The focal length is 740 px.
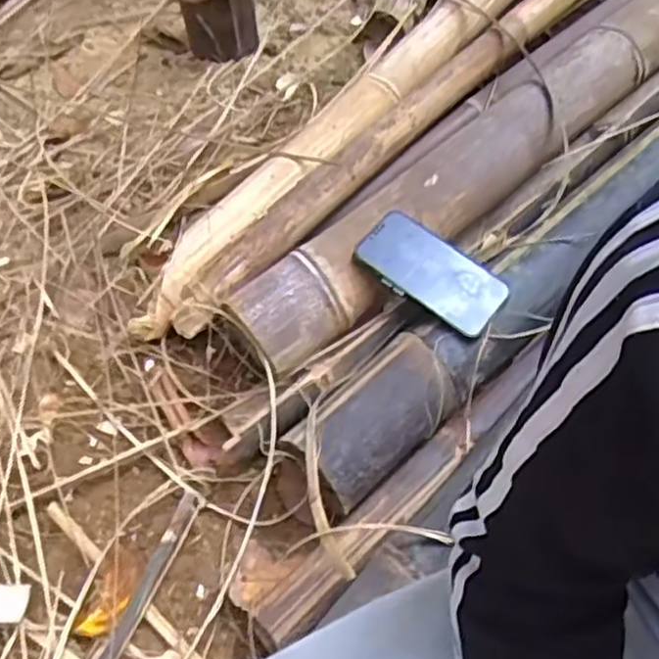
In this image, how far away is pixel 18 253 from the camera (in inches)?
33.23

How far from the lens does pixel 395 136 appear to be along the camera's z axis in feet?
2.674

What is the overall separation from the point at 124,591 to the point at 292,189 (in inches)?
16.29

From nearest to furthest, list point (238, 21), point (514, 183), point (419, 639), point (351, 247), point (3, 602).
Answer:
point (419, 639), point (3, 602), point (351, 247), point (514, 183), point (238, 21)

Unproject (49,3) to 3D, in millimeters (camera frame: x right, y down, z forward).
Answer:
(-427, -502, 1150)

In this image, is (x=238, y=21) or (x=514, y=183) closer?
(x=514, y=183)

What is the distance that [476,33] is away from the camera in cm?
91.0

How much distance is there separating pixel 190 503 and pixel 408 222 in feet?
1.079

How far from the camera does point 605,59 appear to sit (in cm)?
85.2

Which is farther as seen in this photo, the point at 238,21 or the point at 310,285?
the point at 238,21

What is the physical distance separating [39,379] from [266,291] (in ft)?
0.824

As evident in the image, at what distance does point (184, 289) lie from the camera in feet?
2.491

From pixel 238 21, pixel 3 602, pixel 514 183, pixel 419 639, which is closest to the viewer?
pixel 419 639

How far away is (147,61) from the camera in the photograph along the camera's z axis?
1037 millimetres

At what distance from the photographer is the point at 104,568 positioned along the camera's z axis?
26.32 inches

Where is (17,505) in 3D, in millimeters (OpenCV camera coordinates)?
(-273, 154, 702)

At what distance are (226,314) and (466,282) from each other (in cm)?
23.0

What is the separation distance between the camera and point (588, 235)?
0.709 meters

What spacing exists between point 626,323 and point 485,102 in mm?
732

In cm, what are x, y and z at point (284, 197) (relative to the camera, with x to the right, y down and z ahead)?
(-4.7, -14.2, 78.8)

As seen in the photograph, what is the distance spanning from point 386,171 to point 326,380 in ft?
0.846

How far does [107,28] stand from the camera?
3.615 ft

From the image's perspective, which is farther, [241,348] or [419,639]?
[241,348]
